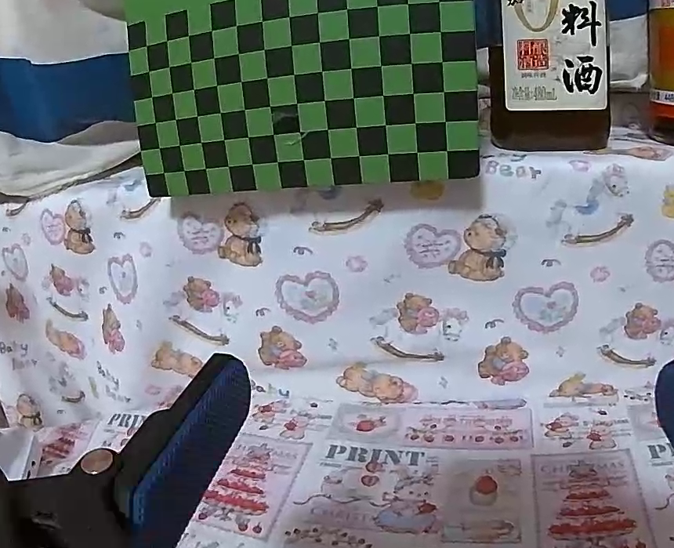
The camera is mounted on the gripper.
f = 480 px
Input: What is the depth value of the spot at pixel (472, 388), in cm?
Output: 28.1 centimeters.
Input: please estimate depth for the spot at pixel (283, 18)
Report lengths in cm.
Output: 19.2 centimeters.
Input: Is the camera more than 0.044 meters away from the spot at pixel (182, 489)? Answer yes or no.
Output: Yes.
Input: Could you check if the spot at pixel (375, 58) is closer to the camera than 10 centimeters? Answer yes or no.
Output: No.
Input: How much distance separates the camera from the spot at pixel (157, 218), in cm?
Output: 27.5 centimeters.
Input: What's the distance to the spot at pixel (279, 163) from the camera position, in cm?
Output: 22.4 centimeters.
